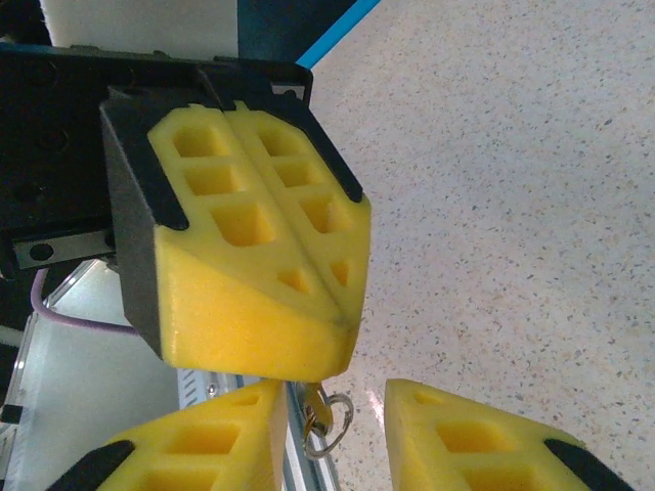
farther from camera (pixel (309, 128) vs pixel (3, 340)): Pixel (3, 340).
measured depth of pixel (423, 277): 31.2 centimetres.
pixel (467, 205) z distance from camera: 31.7 centimetres.
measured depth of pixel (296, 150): 10.2 centimetres.
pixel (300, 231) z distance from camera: 8.3 centimetres.
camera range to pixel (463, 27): 41.9 centimetres.
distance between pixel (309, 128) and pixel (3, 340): 101.2 centimetres.
